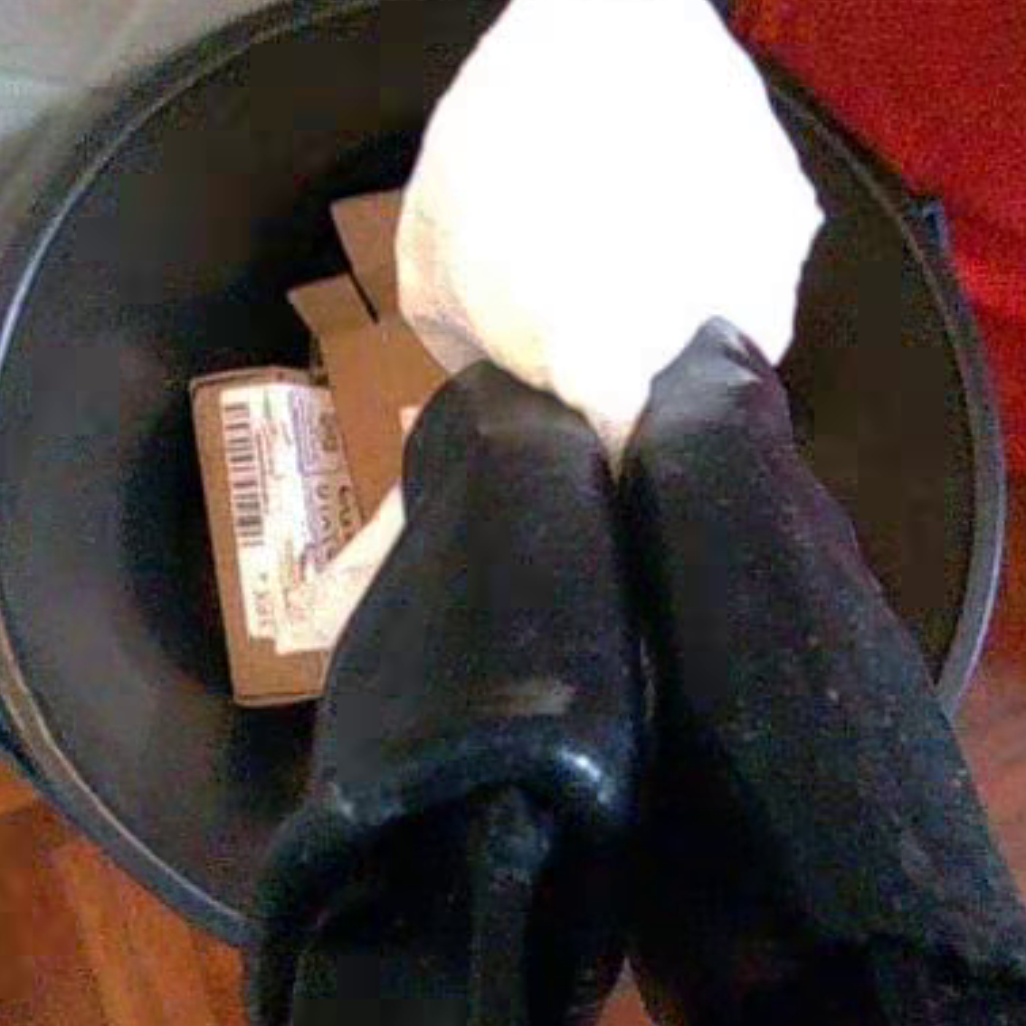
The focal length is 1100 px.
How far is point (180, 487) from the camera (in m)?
0.427
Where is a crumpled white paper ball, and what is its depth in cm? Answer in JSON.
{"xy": [606, 196], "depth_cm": 8.1}
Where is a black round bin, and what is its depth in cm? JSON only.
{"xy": [39, 313], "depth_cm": 33.0}
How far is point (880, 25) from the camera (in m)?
0.305
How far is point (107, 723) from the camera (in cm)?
31.9
